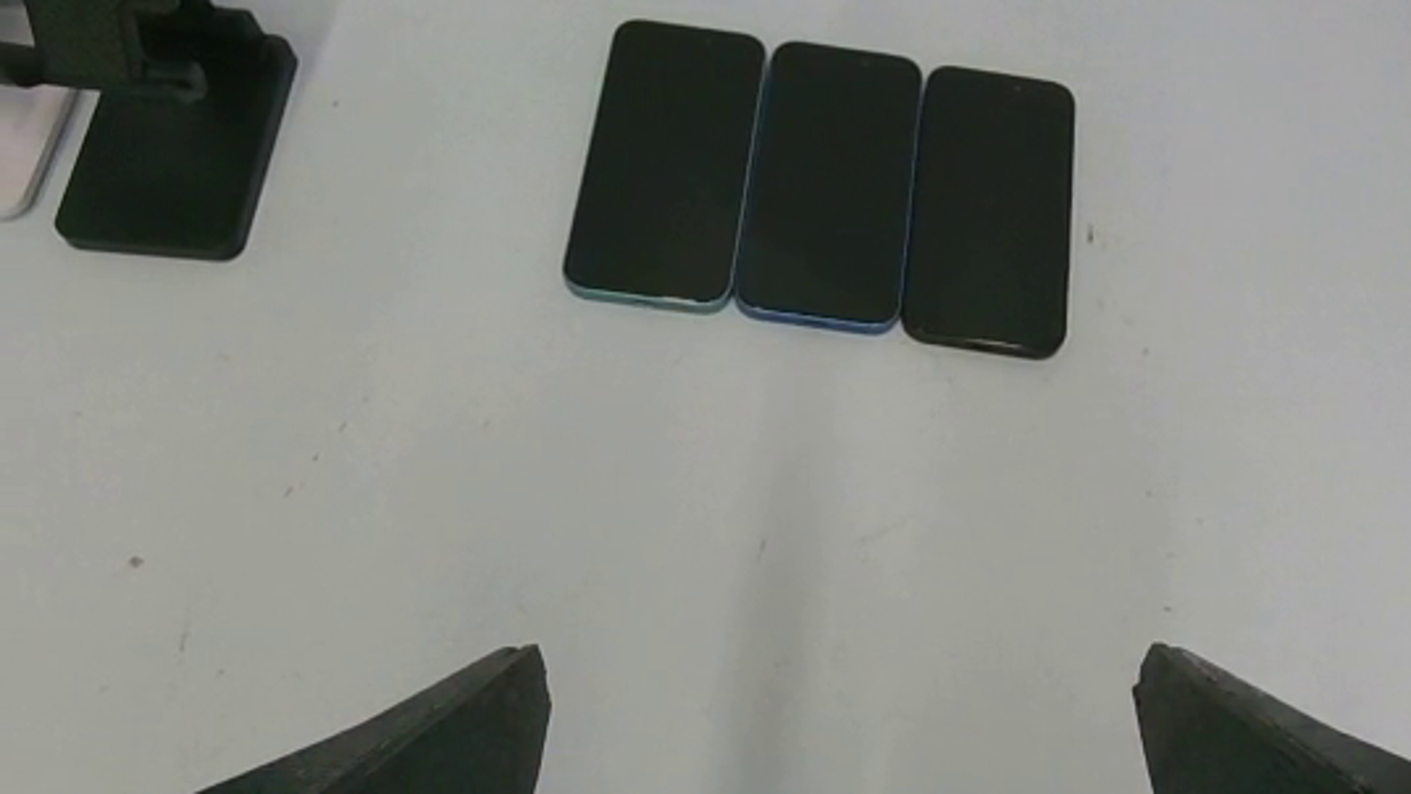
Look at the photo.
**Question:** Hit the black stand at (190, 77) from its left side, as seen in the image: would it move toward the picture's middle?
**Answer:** yes

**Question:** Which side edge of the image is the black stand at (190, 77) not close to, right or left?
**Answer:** right

